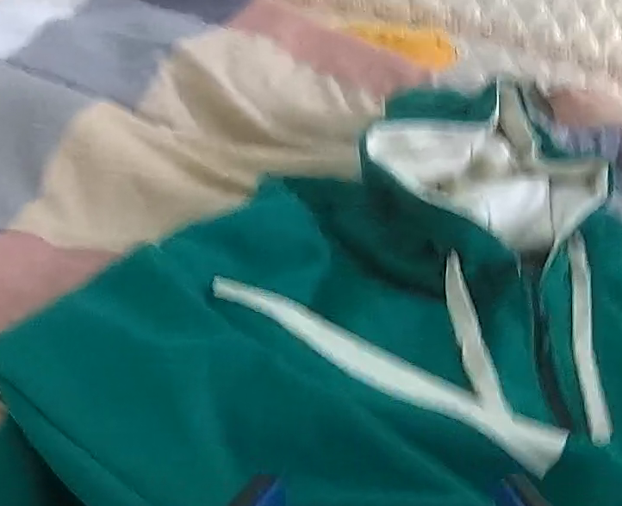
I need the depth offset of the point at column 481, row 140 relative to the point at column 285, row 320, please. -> 8.3 inches
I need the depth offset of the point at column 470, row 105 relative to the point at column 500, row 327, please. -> 5.3 inches
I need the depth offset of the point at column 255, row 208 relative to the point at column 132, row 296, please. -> 4.9 inches
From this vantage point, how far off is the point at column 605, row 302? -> 17.5 inches
